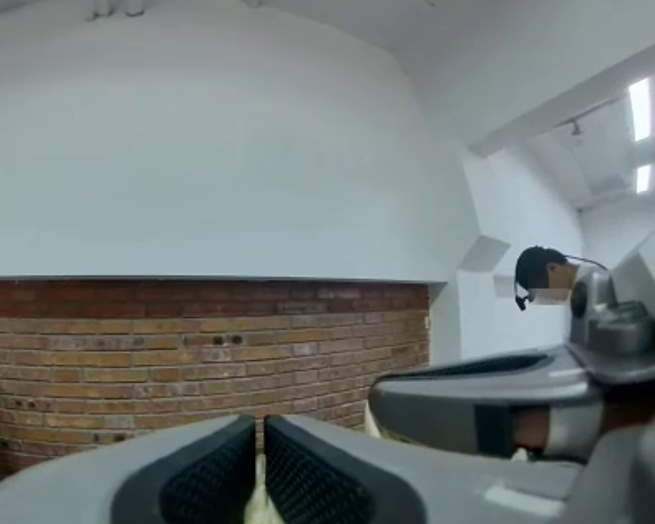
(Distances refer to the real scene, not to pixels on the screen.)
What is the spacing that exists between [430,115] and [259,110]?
1.147m

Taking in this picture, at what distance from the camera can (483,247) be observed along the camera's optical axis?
50.69 inches

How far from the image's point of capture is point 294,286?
3.370ft

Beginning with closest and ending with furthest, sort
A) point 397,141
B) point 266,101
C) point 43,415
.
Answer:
point 43,415 → point 266,101 → point 397,141

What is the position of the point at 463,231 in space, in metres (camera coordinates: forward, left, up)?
(1.276, -0.696, 0.165)

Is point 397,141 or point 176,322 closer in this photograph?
point 176,322

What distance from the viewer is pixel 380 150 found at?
1.281 meters

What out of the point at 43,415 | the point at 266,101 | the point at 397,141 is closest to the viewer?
the point at 43,415

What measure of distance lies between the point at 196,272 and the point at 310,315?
1.682ft

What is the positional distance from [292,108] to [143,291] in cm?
99.3

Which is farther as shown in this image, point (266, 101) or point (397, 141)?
point (397, 141)

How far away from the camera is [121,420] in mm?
574

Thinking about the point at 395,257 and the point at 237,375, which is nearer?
the point at 237,375

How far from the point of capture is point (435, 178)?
1417mm

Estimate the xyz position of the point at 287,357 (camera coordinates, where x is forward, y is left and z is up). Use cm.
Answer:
(95.2, 15.1, -38.4)

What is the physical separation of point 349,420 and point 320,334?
44.4 cm

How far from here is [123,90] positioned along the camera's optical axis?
0.689 meters

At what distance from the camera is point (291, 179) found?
96.6cm

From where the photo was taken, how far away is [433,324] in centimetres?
139.2

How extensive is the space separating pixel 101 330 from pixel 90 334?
46 mm

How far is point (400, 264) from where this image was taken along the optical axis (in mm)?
1180

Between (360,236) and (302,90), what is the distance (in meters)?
0.756

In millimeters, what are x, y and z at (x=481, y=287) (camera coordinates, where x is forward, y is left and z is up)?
(1423, -907, -128)
